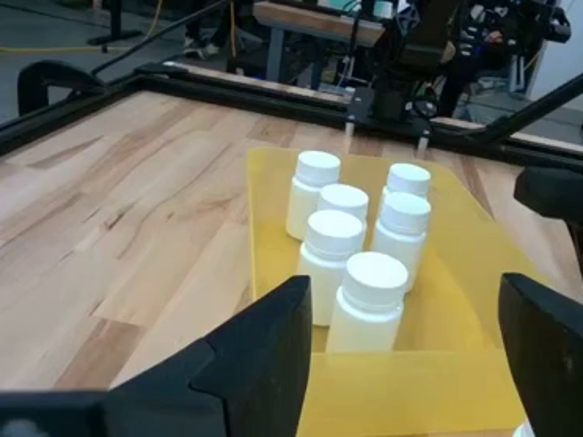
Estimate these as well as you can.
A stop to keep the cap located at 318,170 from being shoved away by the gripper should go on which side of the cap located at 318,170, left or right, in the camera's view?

left

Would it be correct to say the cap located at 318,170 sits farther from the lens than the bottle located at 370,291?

yes

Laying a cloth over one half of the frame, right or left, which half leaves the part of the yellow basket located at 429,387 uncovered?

left

